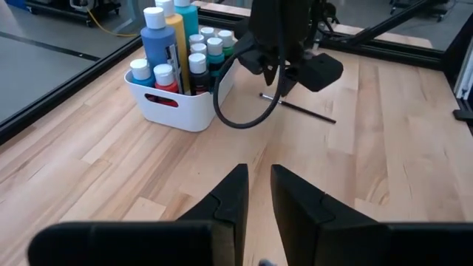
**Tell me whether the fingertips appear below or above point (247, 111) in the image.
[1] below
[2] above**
1

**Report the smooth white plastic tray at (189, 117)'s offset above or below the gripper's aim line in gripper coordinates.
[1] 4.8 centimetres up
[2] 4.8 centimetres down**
2

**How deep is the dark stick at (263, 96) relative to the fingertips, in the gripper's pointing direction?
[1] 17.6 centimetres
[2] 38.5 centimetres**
2

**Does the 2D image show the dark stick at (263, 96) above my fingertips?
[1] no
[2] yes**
2

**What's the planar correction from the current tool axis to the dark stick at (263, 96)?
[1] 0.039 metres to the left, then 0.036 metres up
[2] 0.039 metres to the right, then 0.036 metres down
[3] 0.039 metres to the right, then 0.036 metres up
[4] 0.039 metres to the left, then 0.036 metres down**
2

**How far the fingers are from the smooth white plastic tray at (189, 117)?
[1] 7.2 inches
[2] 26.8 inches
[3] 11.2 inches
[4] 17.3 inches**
3

